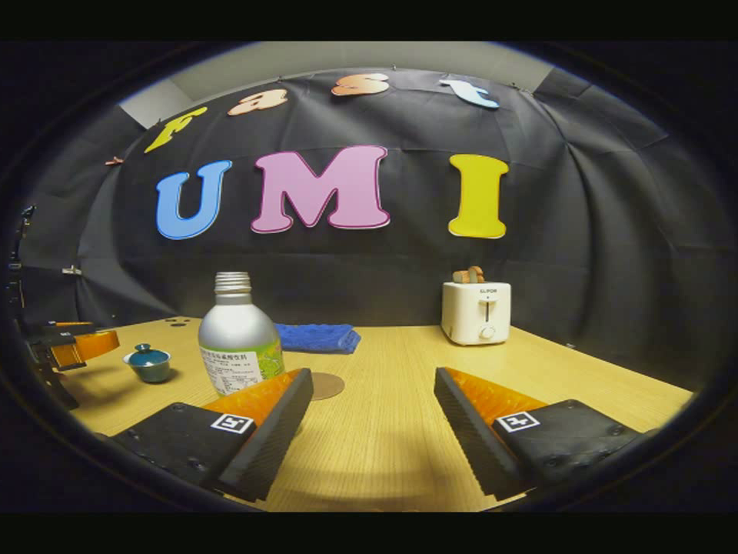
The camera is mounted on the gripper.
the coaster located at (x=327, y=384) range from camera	32cm.
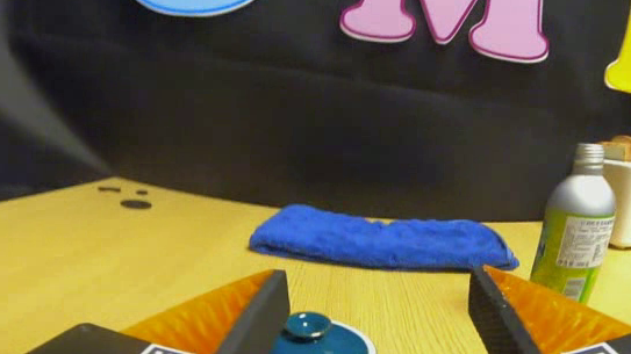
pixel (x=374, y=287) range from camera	39cm.
